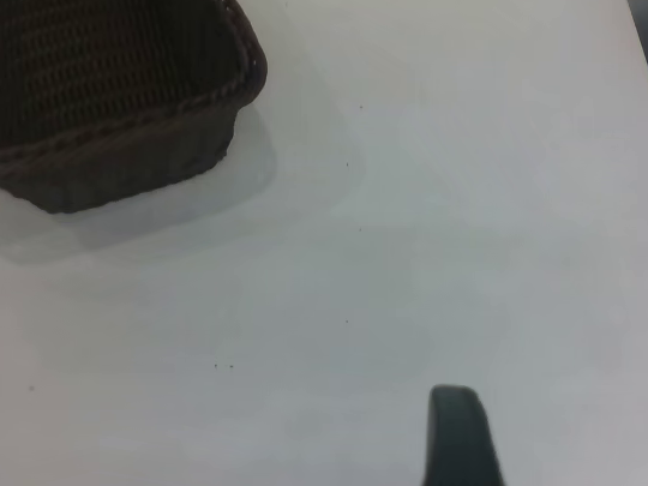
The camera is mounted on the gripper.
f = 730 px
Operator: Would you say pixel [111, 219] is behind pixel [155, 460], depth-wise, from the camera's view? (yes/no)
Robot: Yes.
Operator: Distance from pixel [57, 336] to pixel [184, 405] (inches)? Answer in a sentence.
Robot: Pixel [184, 405] and pixel [57, 336] are 3.6 inches apart.
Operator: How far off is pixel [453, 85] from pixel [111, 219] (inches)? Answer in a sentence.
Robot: From pixel [111, 219] to pixel [453, 85] it is 11.1 inches.
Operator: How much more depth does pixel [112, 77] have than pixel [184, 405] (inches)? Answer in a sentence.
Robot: Measured from the camera, pixel [112, 77] sits behind pixel [184, 405] by 3.9 inches.
